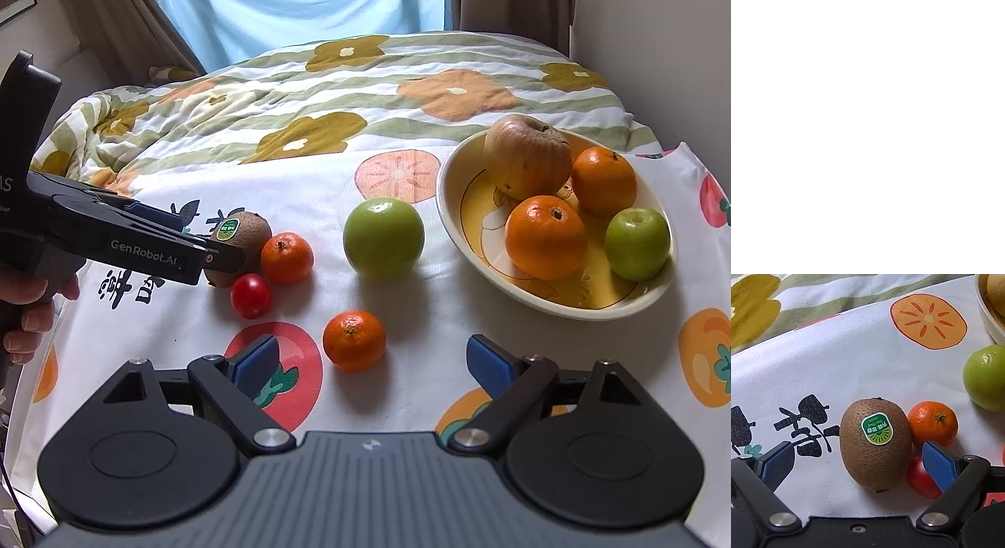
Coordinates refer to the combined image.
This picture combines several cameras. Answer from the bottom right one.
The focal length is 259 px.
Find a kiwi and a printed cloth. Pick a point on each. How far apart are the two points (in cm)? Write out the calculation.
Kiwi: pixel (875, 444), depth ≈ 15.7 cm
Printed cloth: pixel (863, 361), depth ≈ 23.2 cm
Offset in the image plane ≈ 5.8 cm
Depth offset = 23.2 - 15.7 = 7.5 cm
Straight-line distance = sqrt(offset in the image plane^2 + depth offset^2) = sqrt(5.8^2 + 7.5^2) = 9.5 cm
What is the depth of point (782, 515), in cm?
6.3
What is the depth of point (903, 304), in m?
0.275
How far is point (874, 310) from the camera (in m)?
0.269
